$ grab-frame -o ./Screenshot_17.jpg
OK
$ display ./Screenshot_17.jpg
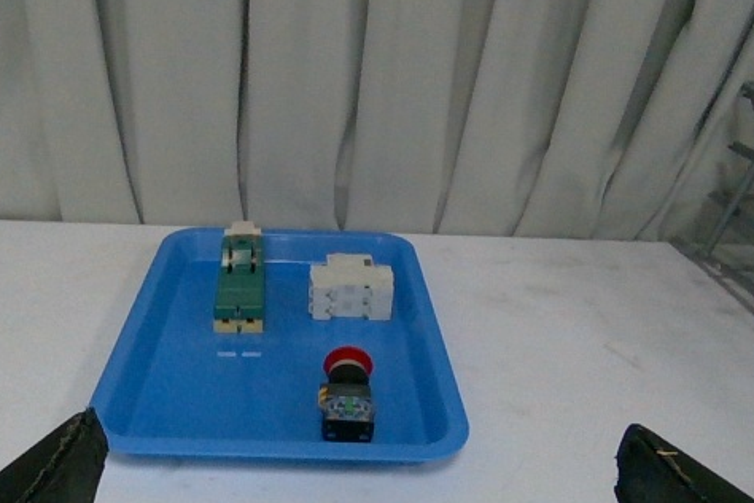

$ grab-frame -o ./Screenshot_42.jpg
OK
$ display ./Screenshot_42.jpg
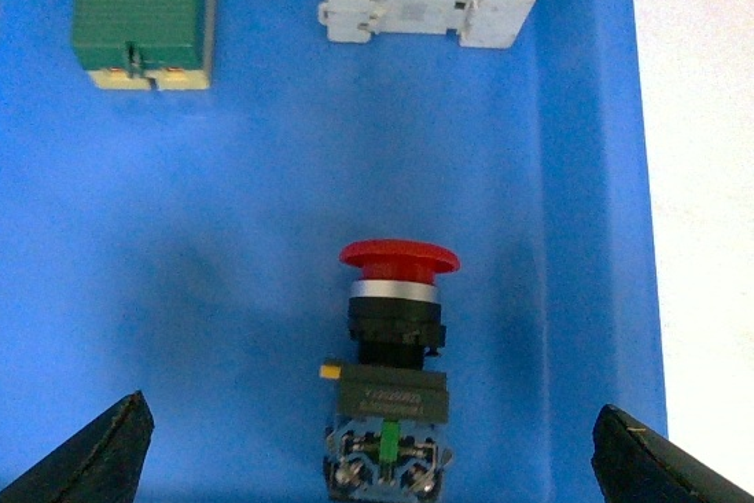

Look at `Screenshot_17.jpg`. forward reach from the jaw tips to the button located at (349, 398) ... 27 cm
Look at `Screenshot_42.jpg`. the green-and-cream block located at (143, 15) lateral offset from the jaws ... Left: 7 cm
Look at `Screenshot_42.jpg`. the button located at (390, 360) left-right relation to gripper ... Right
